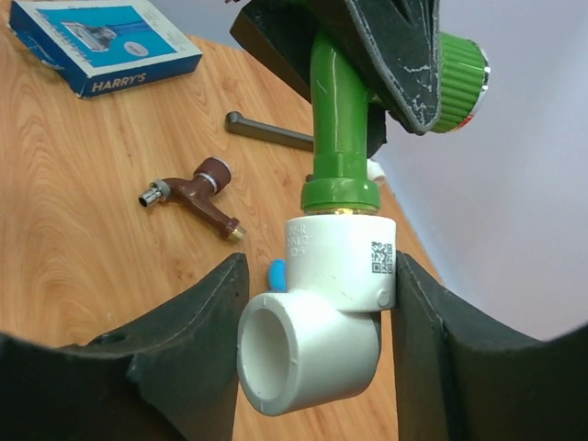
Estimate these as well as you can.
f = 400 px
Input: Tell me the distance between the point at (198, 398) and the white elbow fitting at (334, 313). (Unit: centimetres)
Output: I'd say 4.4 centimeters.
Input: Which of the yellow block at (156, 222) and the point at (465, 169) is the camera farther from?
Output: No yellow block in view, so I can't say.
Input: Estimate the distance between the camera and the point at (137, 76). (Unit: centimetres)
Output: Close to 49.0 centimeters.
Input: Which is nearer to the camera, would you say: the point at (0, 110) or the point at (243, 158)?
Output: It's the point at (0, 110).
